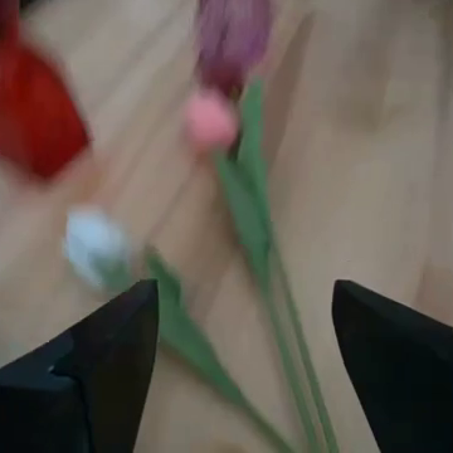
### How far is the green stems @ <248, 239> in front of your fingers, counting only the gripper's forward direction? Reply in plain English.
The green stems @ <248, 239>: 14.1 centimeters.

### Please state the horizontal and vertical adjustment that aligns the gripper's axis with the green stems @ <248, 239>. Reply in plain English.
The gripper should go 1.2 centimeters right and 3.7 centimeters down.

